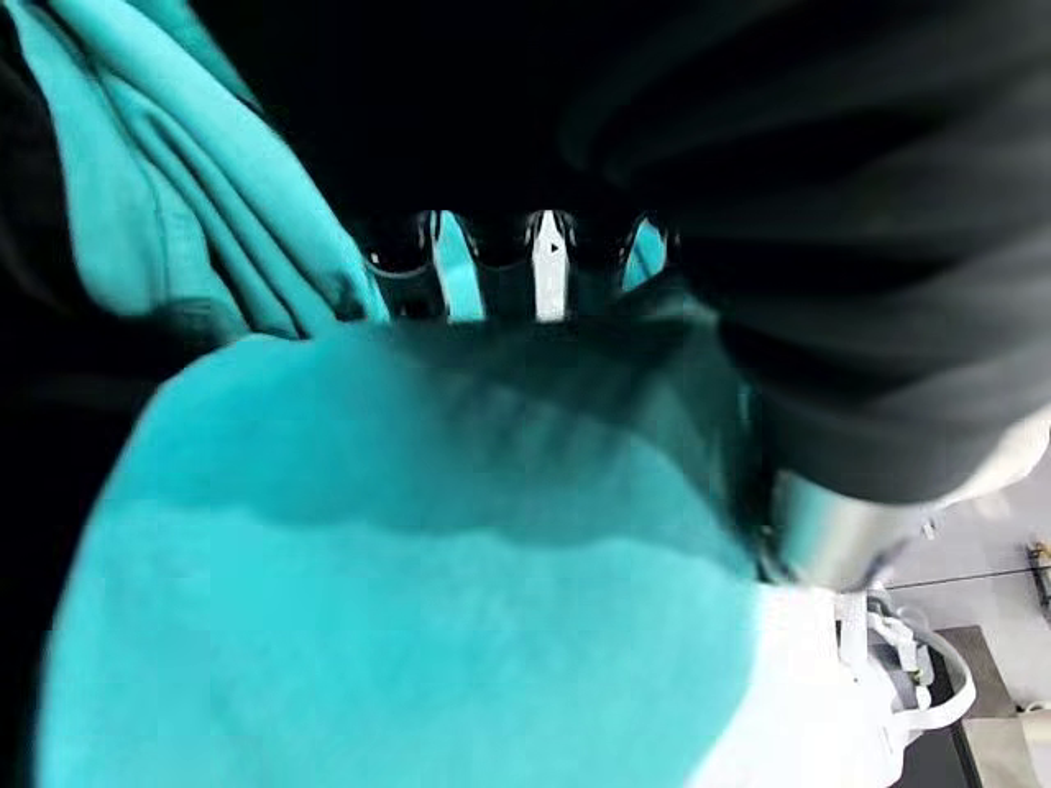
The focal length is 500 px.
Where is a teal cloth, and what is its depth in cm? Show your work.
Position in the image: (385, 557)
Edges: (79, 553), (748, 553)
Apparent span = 748 - 79 = 669 px
Real span ≈ 11.7 cm
Distance = focal length × real span / apparent span = 500 × 11.7 / 669 = 8.7 cm
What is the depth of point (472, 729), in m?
0.074
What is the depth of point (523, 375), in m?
0.098
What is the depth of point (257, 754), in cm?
7.3
